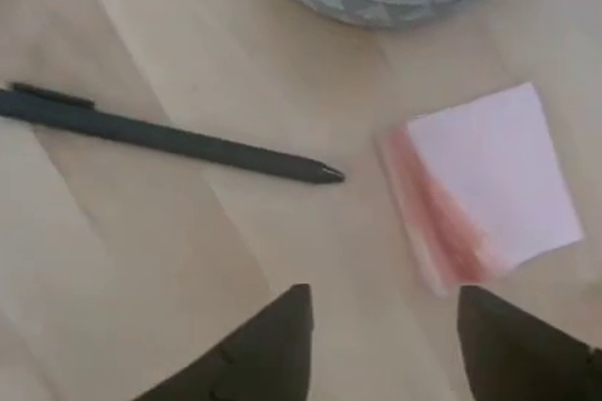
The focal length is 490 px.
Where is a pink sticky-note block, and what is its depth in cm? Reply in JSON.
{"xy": [483, 186], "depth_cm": 21.4}
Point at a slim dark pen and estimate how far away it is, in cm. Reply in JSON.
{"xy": [155, 134], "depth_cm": 18.4}
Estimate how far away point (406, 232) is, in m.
0.208
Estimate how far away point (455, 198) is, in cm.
21.2
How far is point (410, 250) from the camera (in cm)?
20.9
